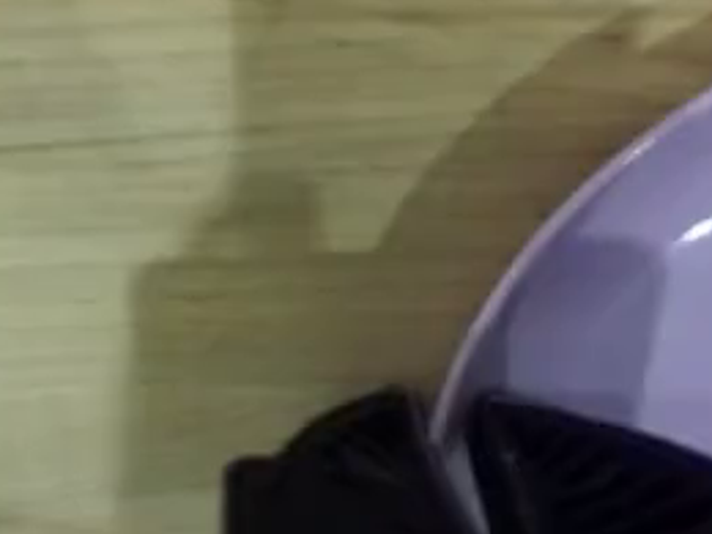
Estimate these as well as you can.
Pixel (x=231, y=214) closer than 50 centimeters to the lens? Answer: yes
What is the distance between pixel (x=231, y=214) and pixel (x=288, y=121), measured point to point in cm? Answer: 2.1
Pixel (x=592, y=267) to pixel (x=623, y=83), how far in cm? Answer: 3.5
How far is pixel (x=631, y=119) from where the picture was taken in cm? Answer: 20.5
Based on this photo, what's the distance between pixel (x=631, y=119) and pixel (x=401, y=132) in cm? Answer: 4.5
Depth of pixel (x=633, y=220) from the viewer in cm? Answer: 20.6
what is distance of pixel (x=592, y=267) to the camera
I need it in cm. Answer: 20.6
